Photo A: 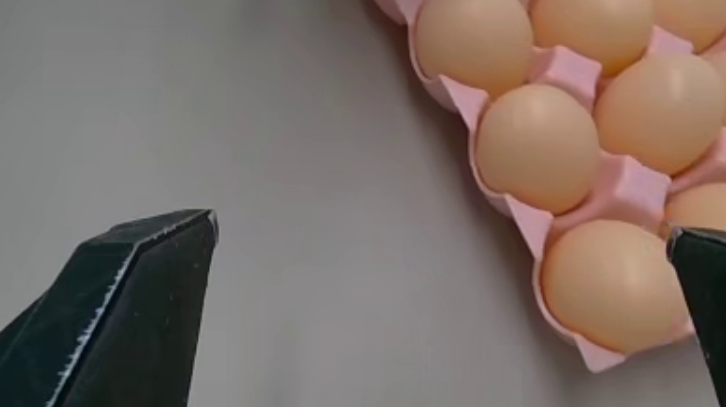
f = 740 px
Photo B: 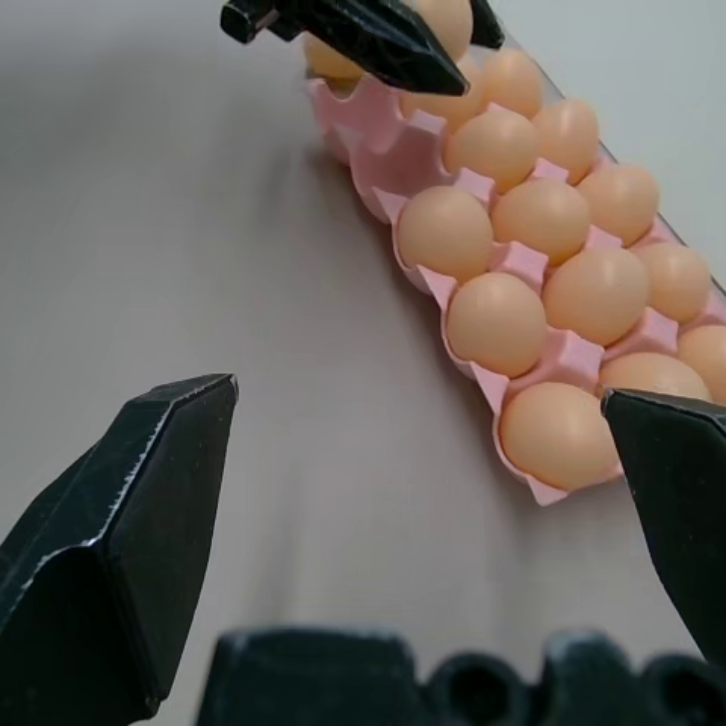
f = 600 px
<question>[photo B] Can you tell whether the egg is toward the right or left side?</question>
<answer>Right.</answer>
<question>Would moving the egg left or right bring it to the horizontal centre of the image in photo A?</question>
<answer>Left.</answer>
